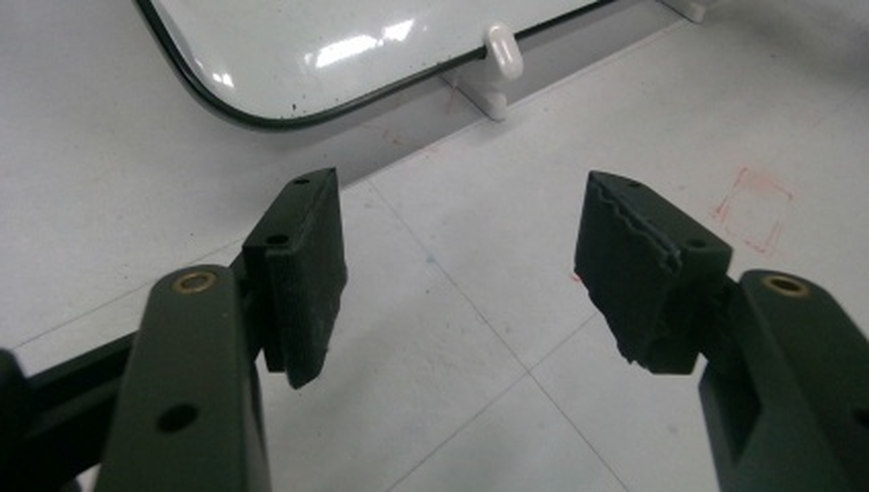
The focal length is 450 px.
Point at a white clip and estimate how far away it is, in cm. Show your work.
Position in the image: (478, 78)
Opposite edges: (475, 104), (516, 45)
Size in the image = √((516 - 475)² + (104 - 45)²) = 72 px
Real size ≈ 3.2 cm
Distance = focal length × real size / size in the image = 450 × 3.2 / 72 = 20.0 cm
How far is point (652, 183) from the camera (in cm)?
19.5
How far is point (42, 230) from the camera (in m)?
0.147
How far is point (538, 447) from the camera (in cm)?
13.1
